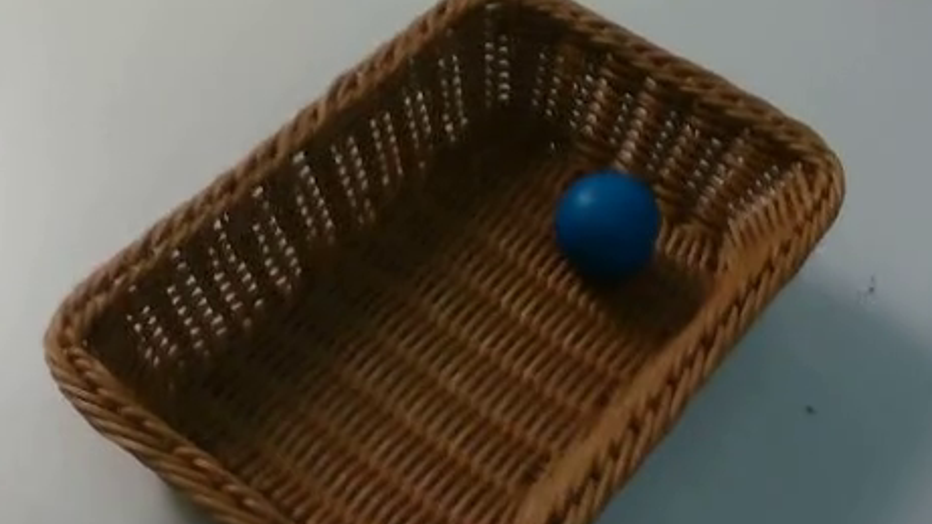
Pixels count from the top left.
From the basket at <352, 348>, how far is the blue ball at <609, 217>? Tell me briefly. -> Straight line: 12.1cm.
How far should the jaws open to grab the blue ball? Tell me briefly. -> Looks like 4.3cm.
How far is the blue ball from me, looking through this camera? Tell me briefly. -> Estimated at 51.7cm.
